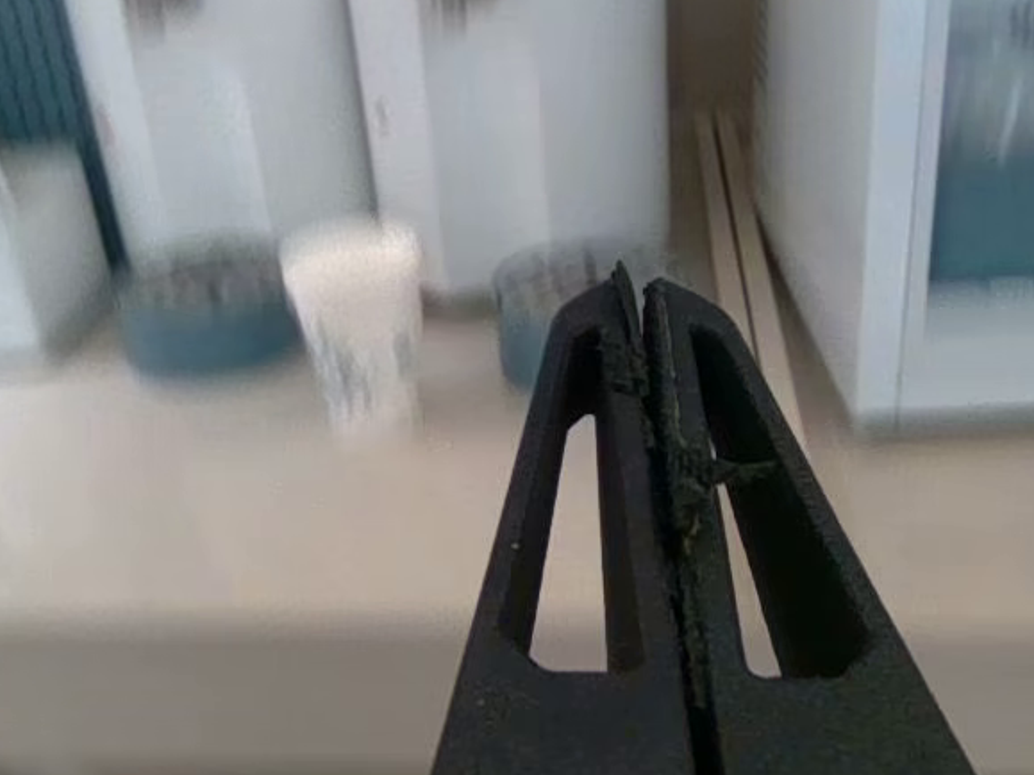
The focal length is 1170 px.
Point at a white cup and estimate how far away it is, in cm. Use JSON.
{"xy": [352, 258], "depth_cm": 64.0}
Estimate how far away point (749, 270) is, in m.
0.754
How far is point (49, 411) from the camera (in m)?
0.705
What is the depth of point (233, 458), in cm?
64.1
